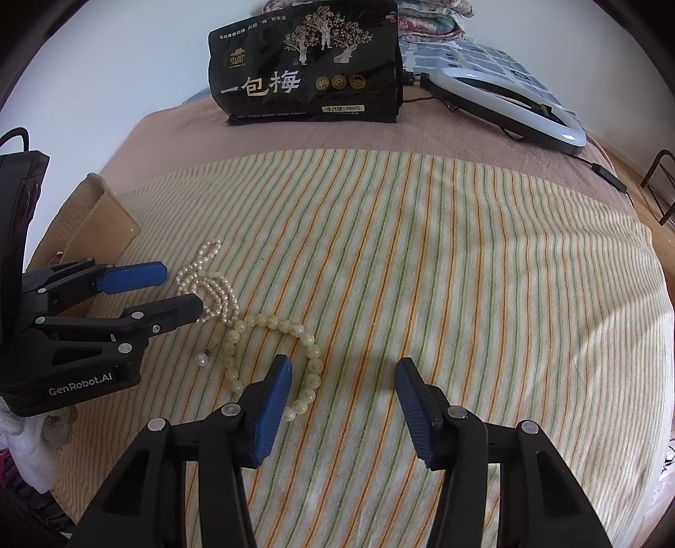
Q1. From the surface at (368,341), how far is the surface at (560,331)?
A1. 12.3 cm.

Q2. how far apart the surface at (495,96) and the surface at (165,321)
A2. 36.5 cm.

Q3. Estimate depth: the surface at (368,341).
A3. 13.2 cm.

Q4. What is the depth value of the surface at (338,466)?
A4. 10.7 cm.

